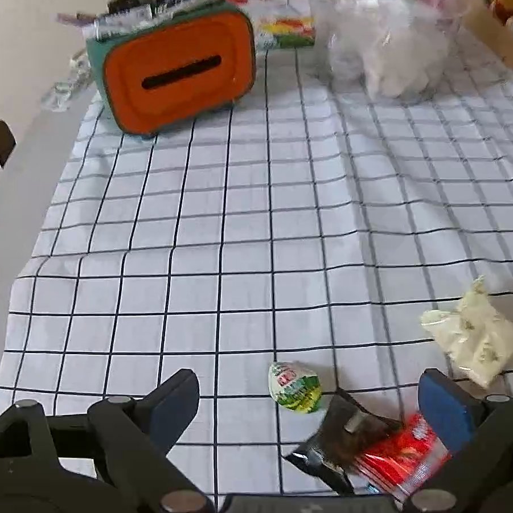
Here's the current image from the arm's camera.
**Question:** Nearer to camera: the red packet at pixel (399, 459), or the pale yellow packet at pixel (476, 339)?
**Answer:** the red packet

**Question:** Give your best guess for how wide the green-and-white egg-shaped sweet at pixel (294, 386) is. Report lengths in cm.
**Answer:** about 4.1cm

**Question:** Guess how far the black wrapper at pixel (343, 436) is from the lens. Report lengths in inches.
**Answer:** about 10.6in

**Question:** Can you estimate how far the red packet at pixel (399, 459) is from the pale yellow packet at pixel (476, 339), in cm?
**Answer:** about 11.3cm

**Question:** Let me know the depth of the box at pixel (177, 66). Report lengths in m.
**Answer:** about 0.429m

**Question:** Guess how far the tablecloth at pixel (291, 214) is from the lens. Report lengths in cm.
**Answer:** about 41.9cm

